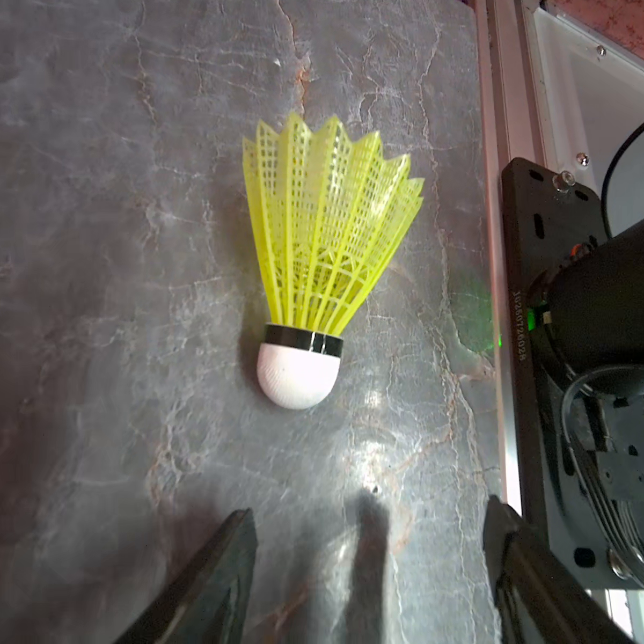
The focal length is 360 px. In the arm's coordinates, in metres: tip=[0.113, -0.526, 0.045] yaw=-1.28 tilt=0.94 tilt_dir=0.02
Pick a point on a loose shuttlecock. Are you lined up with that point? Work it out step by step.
Loose shuttlecock: at (329, 235)
Going straight down, the gripper lands at: (337, 517)
Error right in the image ≈ -0.018 m
Error up in the image ≈ 0.073 m
Image right, in the arm's axes = (cos(yaw), sin(yaw)) = (cos(-1.28), sin(-1.28)) = (0.287, -0.958)
Image up, in the arm's axes = (-sin(yaw), cos(yaw)) = (0.958, 0.287)
Move = error right × image right + error up × image up = -0.018 × (0.287, -0.958) + 0.073 × (0.958, 0.287) = (0.065, 0.038) m
New position = tip + move = (0.113, -0.526) + (0.065, 0.038) = (0.178, -0.488) m
Length of the move = √(0.065² + 0.038²) = 0.075 m
Lined up (within 0.02 m)? 0.075 ≥ 0.02, so no
